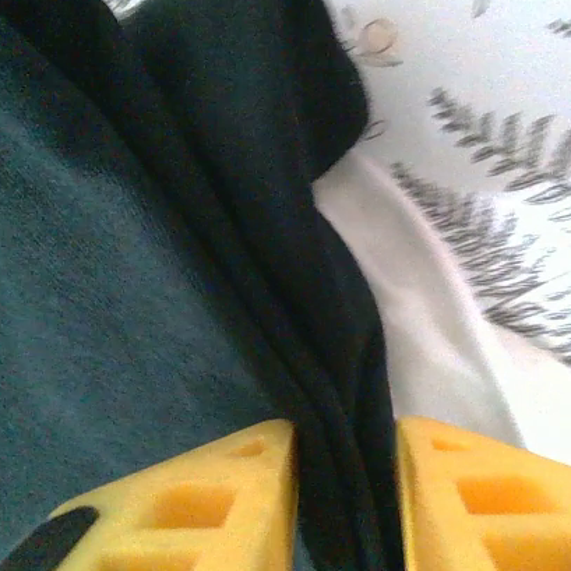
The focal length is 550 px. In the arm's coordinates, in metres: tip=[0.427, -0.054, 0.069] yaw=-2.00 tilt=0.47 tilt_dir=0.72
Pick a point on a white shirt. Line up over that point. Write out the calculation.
White shirt: pixel (427, 320)
Spot straight below the gripper: (347, 443)
Offset right in the picture ≈ -0.002 m
Offset up in the picture ≈ 0.000 m
Picture right, in the arm's axes = (cos(yaw), sin(yaw)) = (cos(-2.00), sin(-2.00)) = (-0.416, -0.909)
Picture up, in the arm's axes = (-sin(yaw), cos(yaw)) = (0.909, -0.416)
Move = offset right * picture right + offset up * picture up = -0.002 * (-0.416, -0.909) + 0.000 * (0.909, -0.416) = (0.001, 0.002) m
Goal = tip + move = (0.427, -0.054) + (0.001, 0.002) = (0.428, -0.052) m
Distance to move = sqrt(0.001^2 + 0.002^2) = 0.002 m
Lined up to begin with (within 0.02 m)? 0.002 < 0.02, so yes
